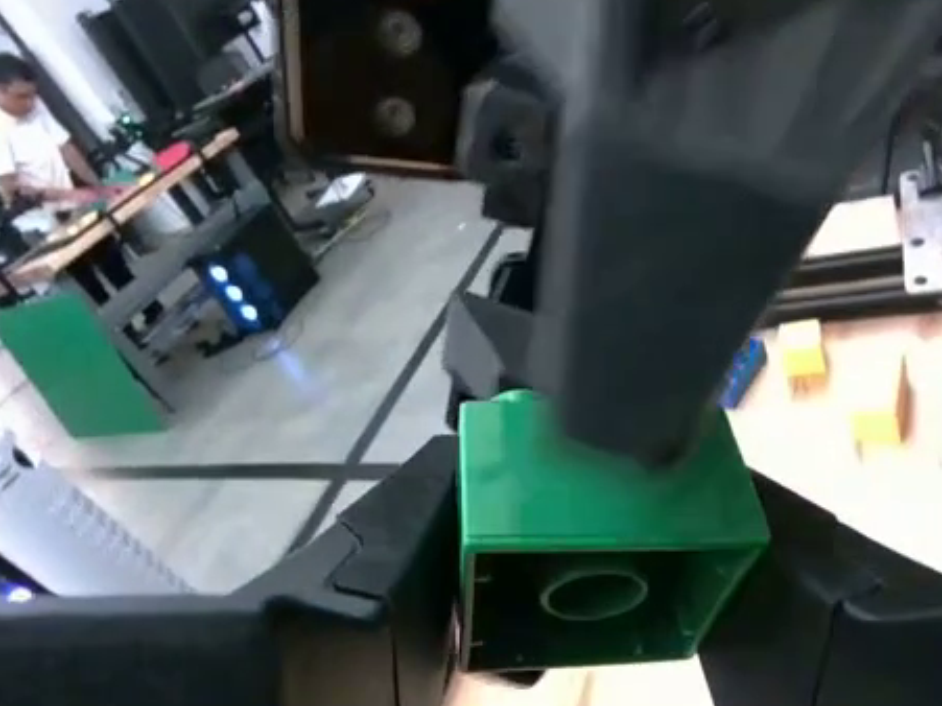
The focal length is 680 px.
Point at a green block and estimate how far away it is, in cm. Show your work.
Position in the image: (604, 533)
Edges: (460, 532), (769, 532)
Apparent size = 769 − 460 = 309 px
True size ≈ 3.3 cm
Depth = focal length × true size / apparent size = 680 × 3.3 / 309 = 7.3 cm
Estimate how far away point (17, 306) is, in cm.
291.2
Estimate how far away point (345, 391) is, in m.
2.657
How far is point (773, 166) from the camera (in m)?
0.061
